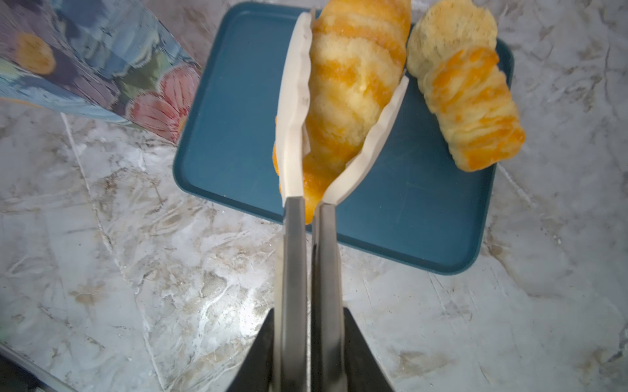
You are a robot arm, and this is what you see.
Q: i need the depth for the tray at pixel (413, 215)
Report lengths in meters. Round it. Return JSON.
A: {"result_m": 0.25}
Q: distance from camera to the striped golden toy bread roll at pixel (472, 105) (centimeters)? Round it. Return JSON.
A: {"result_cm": 20}
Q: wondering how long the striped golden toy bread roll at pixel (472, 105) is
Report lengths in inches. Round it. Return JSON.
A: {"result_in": 4}
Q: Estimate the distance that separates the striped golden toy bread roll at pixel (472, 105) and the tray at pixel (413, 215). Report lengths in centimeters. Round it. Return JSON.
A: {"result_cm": 12}
